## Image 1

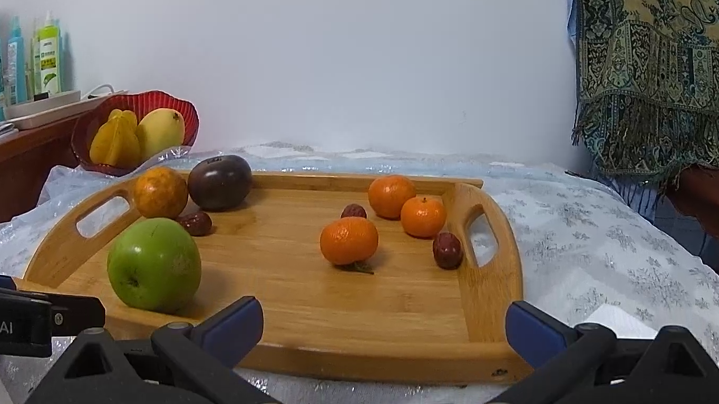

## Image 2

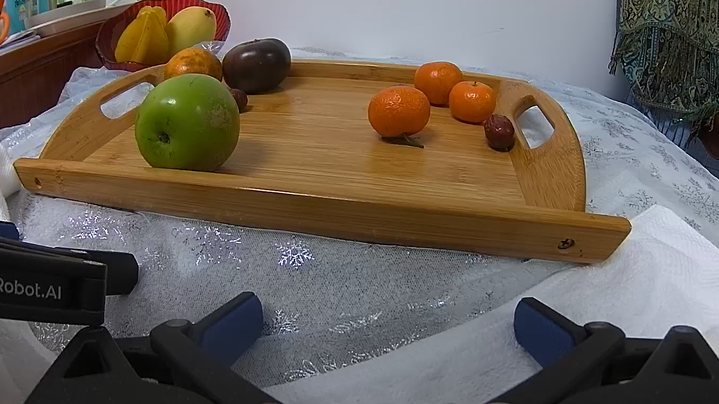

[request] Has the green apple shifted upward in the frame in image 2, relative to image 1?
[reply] yes
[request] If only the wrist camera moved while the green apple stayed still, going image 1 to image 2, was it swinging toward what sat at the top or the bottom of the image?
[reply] the bottom
